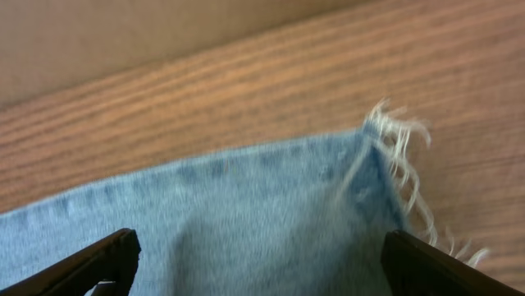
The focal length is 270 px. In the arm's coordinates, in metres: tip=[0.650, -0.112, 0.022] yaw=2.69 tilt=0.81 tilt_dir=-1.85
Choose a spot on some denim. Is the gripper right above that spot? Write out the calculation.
Denim: pixel (252, 220)
Going straight down, the gripper lands at: (270, 245)
Error right in the image ≈ -0.008 m
Error up in the image ≈ 0.010 m
Image right, in the arm's axes = (cos(yaw), sin(yaw)) = (cos(2.69), sin(2.69)) = (-0.900, 0.436)
Image up, in the arm's axes = (-sin(yaw), cos(yaw)) = (-0.436, -0.900)
Move = error right × image right + error up × image up = -0.008 × (-0.900, 0.436) + 0.010 × (-0.436, -0.900) = (0.003, -0.012) m
New position = tip + move = (0.650, -0.112) + (0.003, -0.012) = (0.653, -0.124) m
Length of the move = √(0.003² + (-0.012)²) = 0.012 m
Lined up (within 0.02 m)? 0.012 < 0.02, so yes
